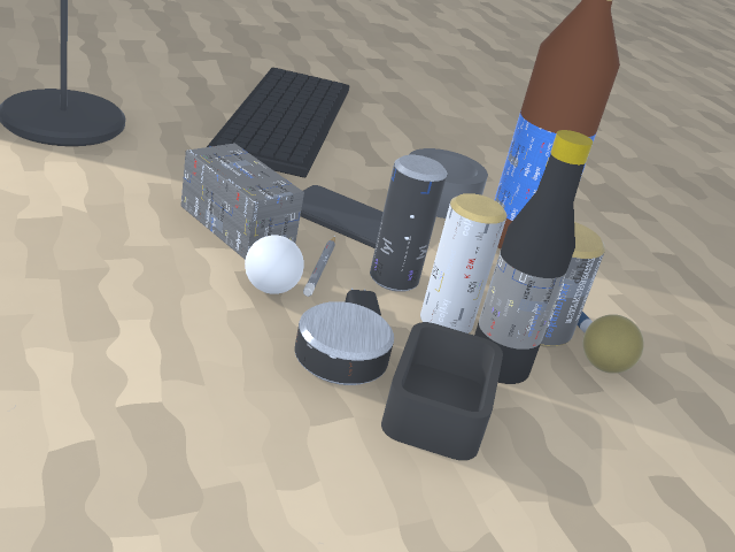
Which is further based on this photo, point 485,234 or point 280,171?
point 280,171

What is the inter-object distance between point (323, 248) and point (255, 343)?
7.80 inches

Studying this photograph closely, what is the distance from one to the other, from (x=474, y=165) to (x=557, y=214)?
0.399 metres

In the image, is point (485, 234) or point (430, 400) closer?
point (430, 400)

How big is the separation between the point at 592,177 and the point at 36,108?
2.542ft

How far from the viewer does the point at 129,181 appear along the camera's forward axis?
982 millimetres

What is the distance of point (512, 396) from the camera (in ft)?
2.529

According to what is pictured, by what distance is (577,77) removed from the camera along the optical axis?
898 millimetres

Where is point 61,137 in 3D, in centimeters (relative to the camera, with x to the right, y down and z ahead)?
(-36.2, -16.4, 101.5)

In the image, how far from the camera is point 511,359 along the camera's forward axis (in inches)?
30.33

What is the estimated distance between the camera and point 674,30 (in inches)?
92.14

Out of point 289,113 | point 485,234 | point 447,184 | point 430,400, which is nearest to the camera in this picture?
point 430,400

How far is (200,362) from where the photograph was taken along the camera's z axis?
726mm

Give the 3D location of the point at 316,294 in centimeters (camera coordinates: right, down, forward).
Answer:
(-5.1, 1.9, 85.2)

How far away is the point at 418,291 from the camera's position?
896mm

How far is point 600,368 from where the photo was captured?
818 millimetres

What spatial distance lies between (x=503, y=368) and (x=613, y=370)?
0.116 metres

